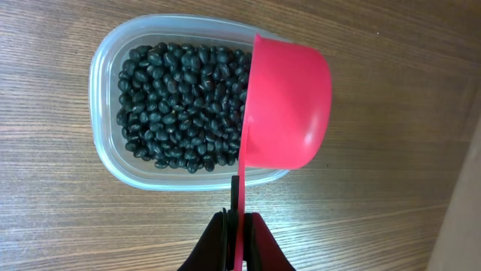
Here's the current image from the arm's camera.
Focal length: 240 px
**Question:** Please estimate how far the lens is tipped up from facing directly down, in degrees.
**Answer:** 25

